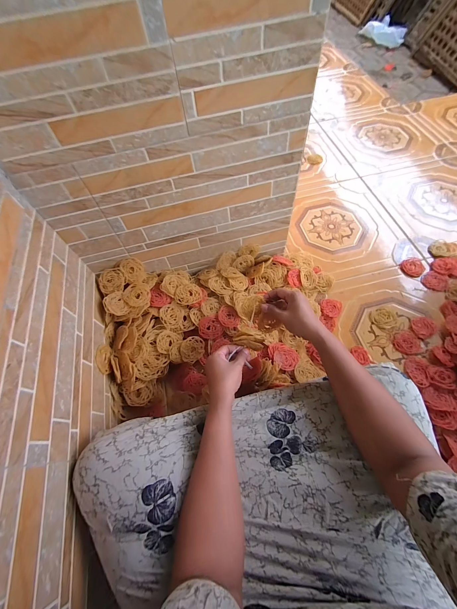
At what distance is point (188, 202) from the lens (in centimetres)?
52.1

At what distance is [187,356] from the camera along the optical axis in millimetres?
600

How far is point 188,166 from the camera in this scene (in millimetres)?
456

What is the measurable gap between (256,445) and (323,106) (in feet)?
4.729

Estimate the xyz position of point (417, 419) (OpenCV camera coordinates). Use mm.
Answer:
(302, 185, 409)

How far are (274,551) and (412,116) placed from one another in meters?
1.582

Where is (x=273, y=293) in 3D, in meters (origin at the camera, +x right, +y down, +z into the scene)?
(0.090, -0.022, 0.518)

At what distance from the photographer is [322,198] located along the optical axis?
0.906 metres

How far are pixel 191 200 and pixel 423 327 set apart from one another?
0.635 m

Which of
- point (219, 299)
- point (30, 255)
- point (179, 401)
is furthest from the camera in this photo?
point (219, 299)

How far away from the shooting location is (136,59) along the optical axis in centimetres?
32.3

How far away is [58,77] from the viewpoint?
0.318 m

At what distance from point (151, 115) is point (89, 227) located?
0.246 meters

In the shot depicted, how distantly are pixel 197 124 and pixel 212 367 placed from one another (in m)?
0.402

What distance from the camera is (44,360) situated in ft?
1.250

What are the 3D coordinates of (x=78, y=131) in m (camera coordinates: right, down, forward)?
(-0.221, -0.256, 0.377)

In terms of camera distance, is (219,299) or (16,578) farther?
(219,299)

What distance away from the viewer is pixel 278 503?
0.381 meters

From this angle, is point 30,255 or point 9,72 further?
point 30,255

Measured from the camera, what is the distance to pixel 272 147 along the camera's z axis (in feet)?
1.525

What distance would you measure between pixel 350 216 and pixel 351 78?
0.982 metres

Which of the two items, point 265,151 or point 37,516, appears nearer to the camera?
point 37,516

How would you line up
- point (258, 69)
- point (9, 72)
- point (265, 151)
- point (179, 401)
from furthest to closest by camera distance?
point (179, 401)
point (265, 151)
point (258, 69)
point (9, 72)
